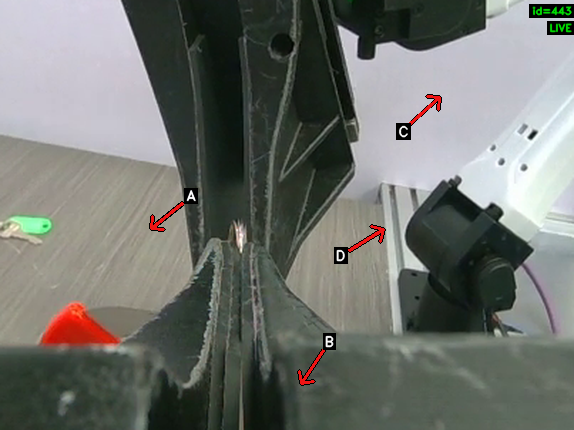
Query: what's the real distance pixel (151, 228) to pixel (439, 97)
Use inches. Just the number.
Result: 15.7
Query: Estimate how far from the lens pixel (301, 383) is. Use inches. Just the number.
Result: 1.3
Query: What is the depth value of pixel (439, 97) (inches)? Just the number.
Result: 28.5
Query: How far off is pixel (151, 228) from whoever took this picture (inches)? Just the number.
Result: 24.3
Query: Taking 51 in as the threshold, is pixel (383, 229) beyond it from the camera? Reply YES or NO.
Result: NO
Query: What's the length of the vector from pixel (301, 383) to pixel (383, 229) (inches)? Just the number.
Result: 26.2
